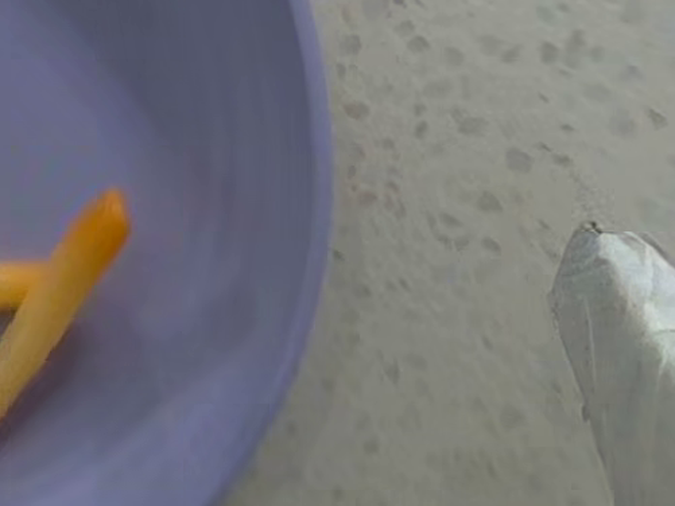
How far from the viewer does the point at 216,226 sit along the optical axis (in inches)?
6.18

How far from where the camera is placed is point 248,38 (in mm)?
144

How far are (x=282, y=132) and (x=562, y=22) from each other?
0.184 ft

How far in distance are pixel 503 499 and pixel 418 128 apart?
0.277 ft

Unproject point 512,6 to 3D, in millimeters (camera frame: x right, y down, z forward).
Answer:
(30, -44, 163)

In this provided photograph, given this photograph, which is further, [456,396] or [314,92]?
[456,396]

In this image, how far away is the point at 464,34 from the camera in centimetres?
16.4

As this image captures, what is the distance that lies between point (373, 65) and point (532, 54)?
2.8 cm

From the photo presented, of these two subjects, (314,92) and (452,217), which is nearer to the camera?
(314,92)

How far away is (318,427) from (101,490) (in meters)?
0.048

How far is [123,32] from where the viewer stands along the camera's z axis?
0.152 metres

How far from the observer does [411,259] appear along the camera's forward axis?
177 mm

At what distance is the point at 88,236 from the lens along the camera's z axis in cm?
14.6

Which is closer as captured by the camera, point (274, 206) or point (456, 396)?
point (274, 206)

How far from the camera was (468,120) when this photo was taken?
0.169 metres

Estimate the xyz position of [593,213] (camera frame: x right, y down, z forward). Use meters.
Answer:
(0.048, -0.007, 0.177)

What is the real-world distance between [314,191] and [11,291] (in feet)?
0.201

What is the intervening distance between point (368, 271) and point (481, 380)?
0.034 m

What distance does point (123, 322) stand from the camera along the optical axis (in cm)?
16.8

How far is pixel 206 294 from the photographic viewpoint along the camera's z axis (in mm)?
160

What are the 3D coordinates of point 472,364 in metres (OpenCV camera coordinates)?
(0.027, 0.023, 0.185)
